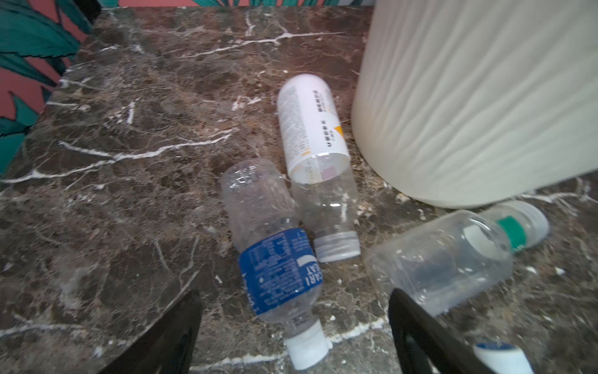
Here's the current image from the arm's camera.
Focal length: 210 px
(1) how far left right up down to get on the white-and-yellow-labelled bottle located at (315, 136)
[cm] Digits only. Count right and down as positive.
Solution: (2.4, -3.3)
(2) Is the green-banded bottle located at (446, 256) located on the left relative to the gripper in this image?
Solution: no
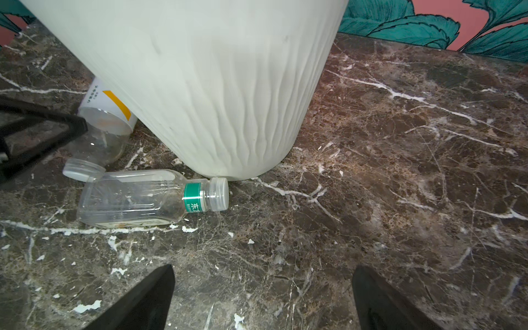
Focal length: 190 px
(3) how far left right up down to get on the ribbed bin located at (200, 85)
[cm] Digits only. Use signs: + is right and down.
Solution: (-3.5, -8.0)
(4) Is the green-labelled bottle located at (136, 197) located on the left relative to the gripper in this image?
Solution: yes
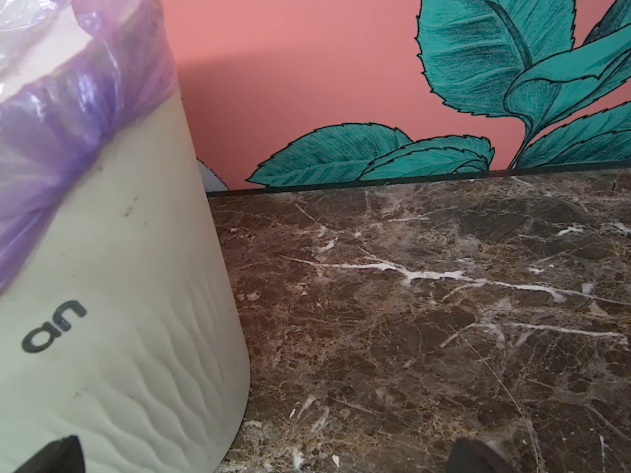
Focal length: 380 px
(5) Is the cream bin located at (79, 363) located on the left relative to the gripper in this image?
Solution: yes
